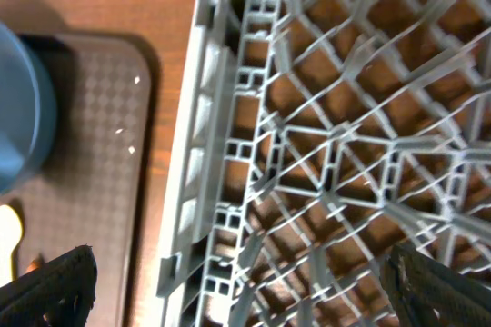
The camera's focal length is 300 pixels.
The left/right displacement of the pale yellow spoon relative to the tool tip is 26.9cm left.
